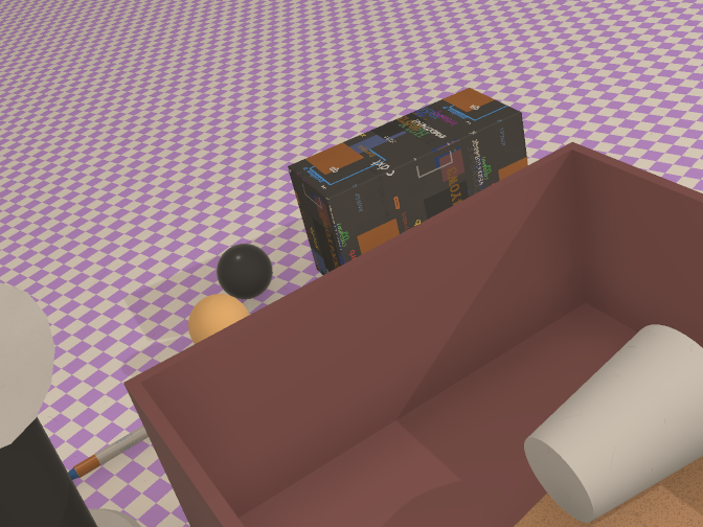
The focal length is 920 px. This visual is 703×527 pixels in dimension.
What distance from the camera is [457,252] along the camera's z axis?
1.761 ft

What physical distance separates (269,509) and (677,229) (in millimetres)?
277

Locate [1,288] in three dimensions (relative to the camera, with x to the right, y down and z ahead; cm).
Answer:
(-14.4, 1.0, 38.0)

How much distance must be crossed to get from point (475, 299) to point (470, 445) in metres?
0.088

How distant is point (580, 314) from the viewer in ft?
1.999

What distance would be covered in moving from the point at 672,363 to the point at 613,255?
0.157m

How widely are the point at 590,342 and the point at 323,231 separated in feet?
0.662

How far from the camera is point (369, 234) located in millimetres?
649

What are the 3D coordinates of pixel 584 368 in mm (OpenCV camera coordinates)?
(143, 65, 566)

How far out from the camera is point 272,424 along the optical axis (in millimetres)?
512

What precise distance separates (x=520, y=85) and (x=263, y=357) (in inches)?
21.03

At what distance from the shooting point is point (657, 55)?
2.989 feet

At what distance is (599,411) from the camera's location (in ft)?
1.357

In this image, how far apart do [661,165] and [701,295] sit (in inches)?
10.03

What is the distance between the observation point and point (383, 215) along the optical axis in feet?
2.126

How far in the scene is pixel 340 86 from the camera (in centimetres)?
101.8

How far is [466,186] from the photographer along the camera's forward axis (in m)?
0.671

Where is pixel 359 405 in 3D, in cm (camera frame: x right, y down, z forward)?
(0.5, 8.3, 54.3)
